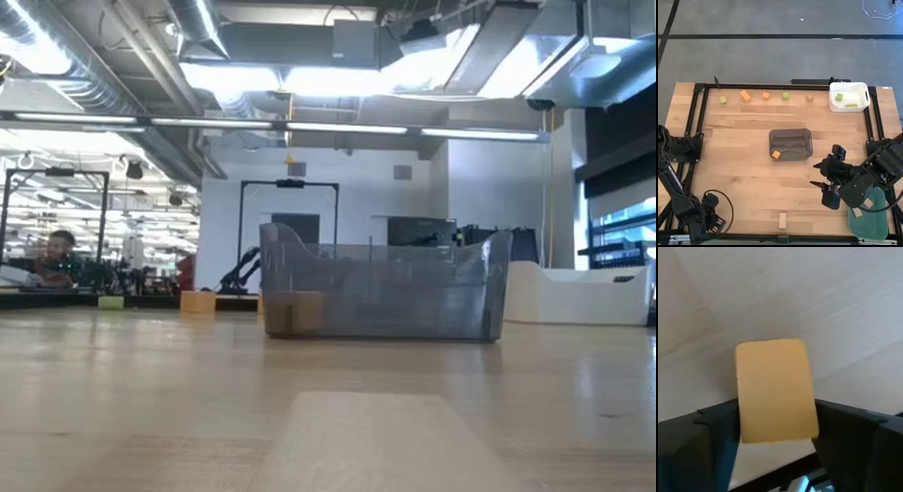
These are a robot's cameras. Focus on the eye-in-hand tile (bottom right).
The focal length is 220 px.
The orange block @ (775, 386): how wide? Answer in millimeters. It measures about 30 mm.
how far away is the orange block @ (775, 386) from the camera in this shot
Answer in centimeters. The camera is 8.9 cm from the orange block @ (775, 386).
